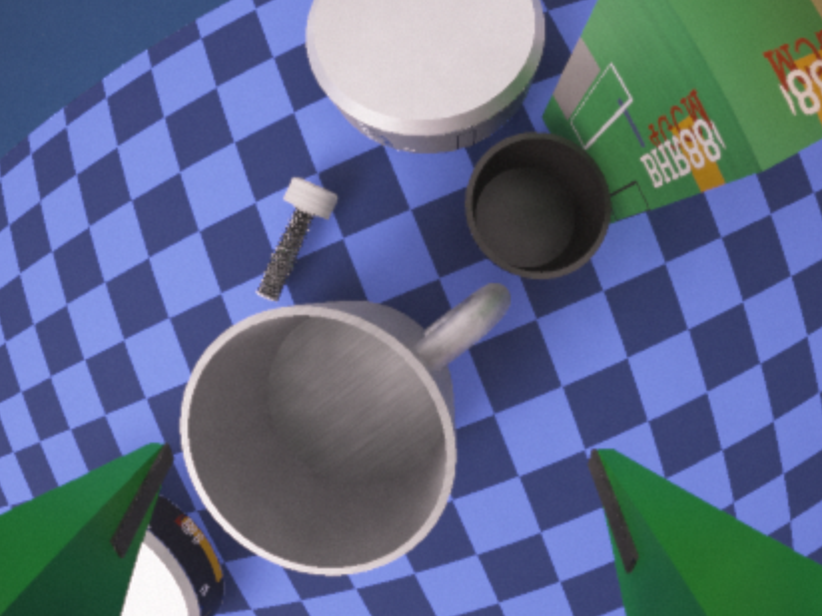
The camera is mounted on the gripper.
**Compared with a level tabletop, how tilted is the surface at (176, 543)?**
89 deg

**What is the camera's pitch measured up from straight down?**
7 deg

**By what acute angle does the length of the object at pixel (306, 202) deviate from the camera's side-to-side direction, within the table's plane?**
65 deg

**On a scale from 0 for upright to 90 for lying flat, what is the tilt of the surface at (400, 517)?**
2 deg

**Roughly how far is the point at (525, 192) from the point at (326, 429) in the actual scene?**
0.120 m

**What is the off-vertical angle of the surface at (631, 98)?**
0 deg

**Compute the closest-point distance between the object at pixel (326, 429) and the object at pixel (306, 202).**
0.009 m

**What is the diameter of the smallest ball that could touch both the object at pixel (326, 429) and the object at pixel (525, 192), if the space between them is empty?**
0.004 m

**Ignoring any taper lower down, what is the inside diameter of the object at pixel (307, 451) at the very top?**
0.076 m

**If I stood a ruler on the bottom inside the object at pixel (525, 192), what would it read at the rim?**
0.035 m

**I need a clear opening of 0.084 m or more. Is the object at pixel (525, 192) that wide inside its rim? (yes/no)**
no

